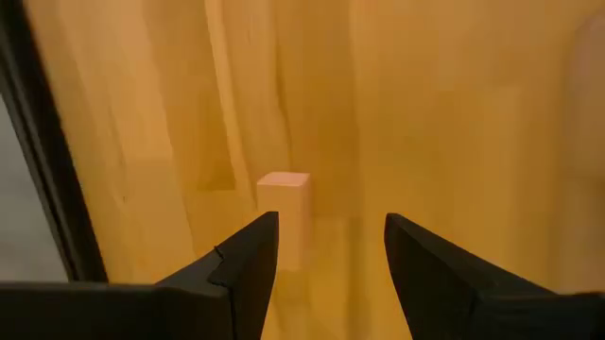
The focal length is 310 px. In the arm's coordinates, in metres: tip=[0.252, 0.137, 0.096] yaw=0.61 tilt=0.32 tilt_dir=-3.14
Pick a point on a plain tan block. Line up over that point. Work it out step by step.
Plain tan block: at (284, 203)
Going straight down, the gripper lands at: (361, 177)
Offset right in the image ≈ -0.043 m
Offset up in the image ≈ -0.013 m
Image right, in the arm's axes = (cos(yaw), sin(yaw)) = (cos(0.61), sin(0.61)) = (0.820, 0.573)
Image up, in the arm's axes = (-sin(yaw), cos(yaw)) = (-0.573, 0.820)
Move = offset right × image right + offset up × image up = -0.043 × (0.820, 0.573) + (-0.013) × (-0.573, 0.820) = (-0.028, -0.035) m
Target = tip + move = (0.252, 0.137) + (-0.028, -0.035) = (0.224, 0.102) m
Distance to move = √((-0.028)² + (-0.035)²) = 0.045 m
Lined up already (within 0.02 m)? 0.045 ≥ 0.02, so no
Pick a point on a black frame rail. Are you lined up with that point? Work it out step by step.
Black frame rail: at (47, 179)
Going straight down, the gripper lands at: (361, 177)
Offset right in the image ≈ -0.255 m
Offset up in the image ≈ -0.010 m
Image right, in the arm's axes = (cos(yaw), sin(yaw)) = (cos(0.61), sin(0.61)) = (0.820, 0.573)
Image up, in the arm's axes = (-sin(yaw), cos(yaw)) = (-0.573, 0.820)
Move = offset right × image right + offset up × image up = -0.255 × (0.820, 0.573) + (-0.010) × (-0.573, 0.820) = (-0.203, -0.154) m
Target = tip + move = (0.252, 0.137) + (-0.203, -0.154) = (0.049, -0.017) m
Distance to move = √((-0.203)² + (-0.154)²) = 0.255 m
Lined up (within 0.02 m)? 0.255 ≥ 0.02, so no
